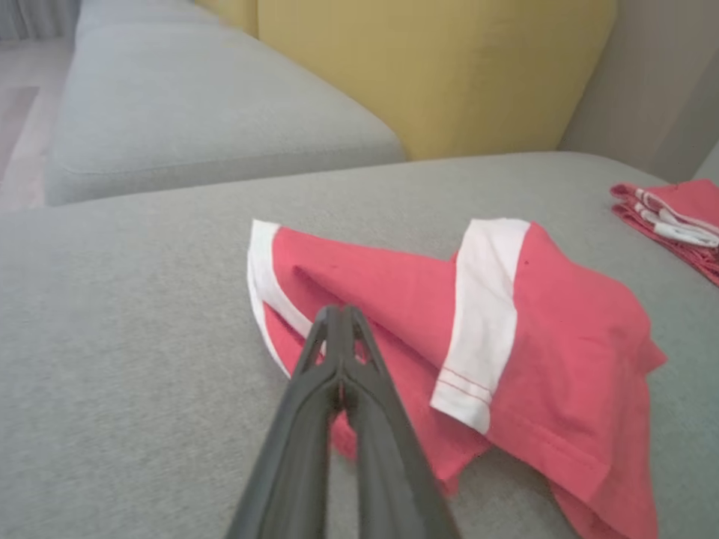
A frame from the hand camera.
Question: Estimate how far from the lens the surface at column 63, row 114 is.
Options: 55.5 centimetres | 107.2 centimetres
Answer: 55.5 centimetres

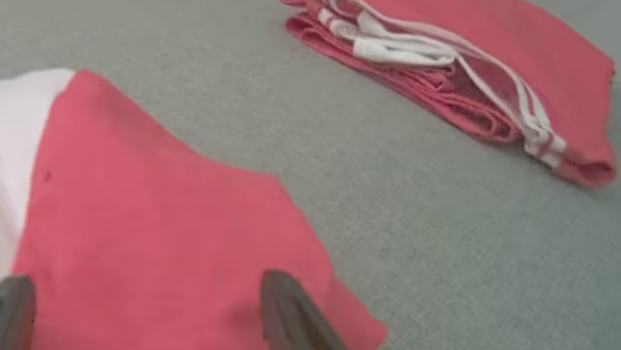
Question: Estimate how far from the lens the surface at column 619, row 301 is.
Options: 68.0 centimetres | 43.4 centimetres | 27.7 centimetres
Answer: 27.7 centimetres

